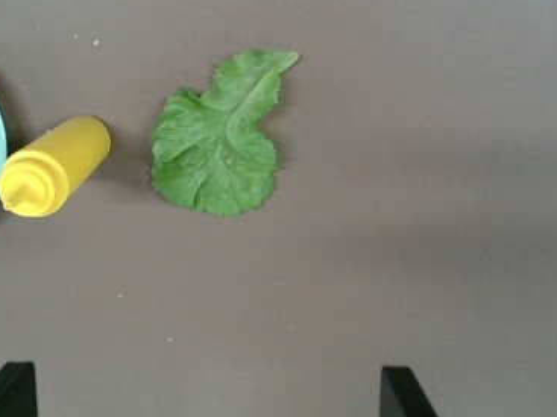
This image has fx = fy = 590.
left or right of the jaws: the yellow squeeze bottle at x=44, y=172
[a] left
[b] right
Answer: a
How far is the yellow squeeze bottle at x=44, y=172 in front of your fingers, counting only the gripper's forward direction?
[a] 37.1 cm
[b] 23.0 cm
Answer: b
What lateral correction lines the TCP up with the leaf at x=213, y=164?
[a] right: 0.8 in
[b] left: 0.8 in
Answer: b
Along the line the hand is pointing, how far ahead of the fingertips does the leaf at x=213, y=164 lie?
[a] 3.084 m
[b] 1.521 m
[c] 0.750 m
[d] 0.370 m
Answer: d
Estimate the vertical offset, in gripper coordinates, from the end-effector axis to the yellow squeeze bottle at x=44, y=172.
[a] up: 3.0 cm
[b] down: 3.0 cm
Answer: a
